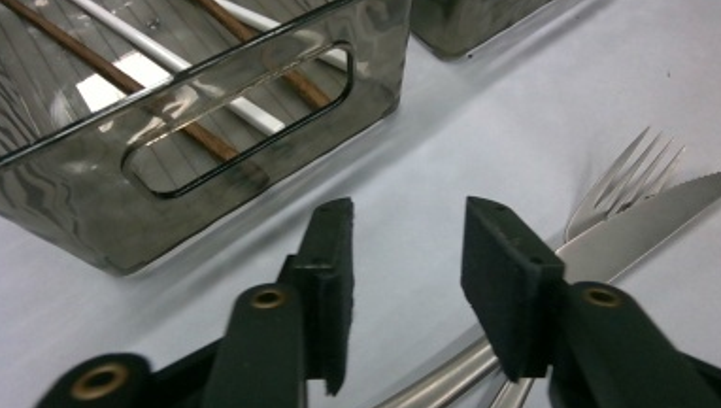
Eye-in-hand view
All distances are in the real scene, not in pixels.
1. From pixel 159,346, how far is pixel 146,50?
Straight line: 15.3 centimeters.
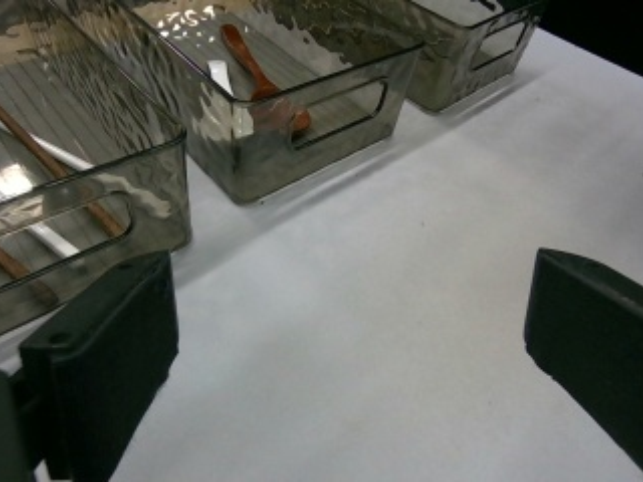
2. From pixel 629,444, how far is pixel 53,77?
Straight line: 40.4 centimeters.
